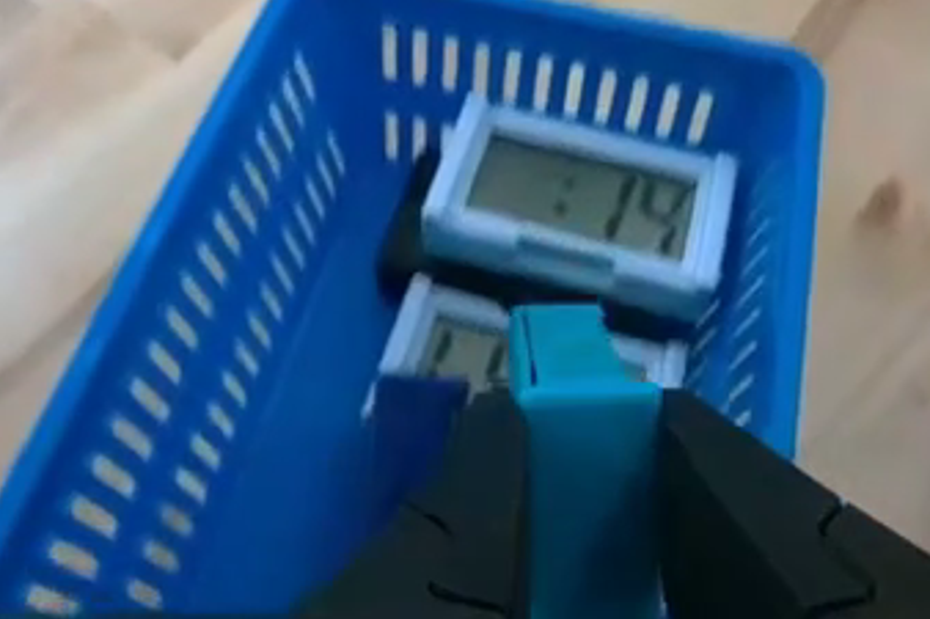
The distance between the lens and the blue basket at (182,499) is 0.169 m.
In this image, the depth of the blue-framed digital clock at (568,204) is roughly 0.191 m.
